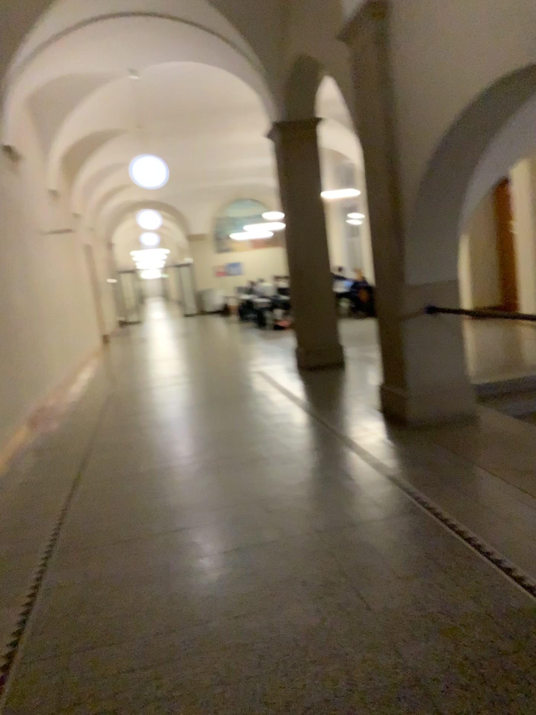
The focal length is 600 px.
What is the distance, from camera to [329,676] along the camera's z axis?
2.08 metres

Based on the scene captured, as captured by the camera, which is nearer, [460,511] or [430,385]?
[460,511]

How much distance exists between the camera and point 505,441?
4.29 metres

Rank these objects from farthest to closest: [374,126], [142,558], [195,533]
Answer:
[374,126]
[195,533]
[142,558]

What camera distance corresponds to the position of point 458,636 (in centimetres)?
220

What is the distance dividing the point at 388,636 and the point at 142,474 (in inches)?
103

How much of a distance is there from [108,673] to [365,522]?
5.08 feet

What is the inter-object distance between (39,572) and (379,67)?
14.2ft

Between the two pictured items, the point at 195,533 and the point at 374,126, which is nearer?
the point at 195,533

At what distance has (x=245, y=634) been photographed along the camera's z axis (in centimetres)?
238

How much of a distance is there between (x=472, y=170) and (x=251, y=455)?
269cm

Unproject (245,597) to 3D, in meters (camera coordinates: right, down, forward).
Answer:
(-0.09, 1.09, 2.64)

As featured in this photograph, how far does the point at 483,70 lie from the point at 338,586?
9.71 feet

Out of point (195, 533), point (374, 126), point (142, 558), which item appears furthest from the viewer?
point (374, 126)

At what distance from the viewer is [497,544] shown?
2.85 m

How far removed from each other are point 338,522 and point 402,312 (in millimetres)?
2102

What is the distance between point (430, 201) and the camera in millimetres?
4492

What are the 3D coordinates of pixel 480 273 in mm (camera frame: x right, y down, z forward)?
(1732, -616, 4859)

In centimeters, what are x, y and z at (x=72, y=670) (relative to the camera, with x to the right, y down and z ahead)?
(-74, 122, 227)

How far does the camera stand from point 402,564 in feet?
9.06

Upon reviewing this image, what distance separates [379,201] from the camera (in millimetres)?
4953

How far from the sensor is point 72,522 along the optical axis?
12.2 feet
